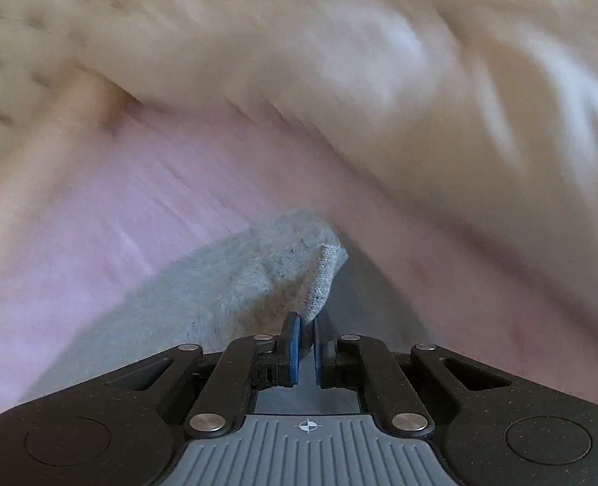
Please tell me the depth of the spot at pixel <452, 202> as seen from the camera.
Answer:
21.8 centimetres
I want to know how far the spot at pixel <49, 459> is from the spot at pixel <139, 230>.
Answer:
36.6 centimetres
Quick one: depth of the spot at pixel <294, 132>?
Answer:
37.1 centimetres
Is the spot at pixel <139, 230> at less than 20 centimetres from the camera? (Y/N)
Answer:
N
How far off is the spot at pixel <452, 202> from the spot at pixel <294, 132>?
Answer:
21.1 centimetres
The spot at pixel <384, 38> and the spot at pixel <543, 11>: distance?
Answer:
16.6 centimetres
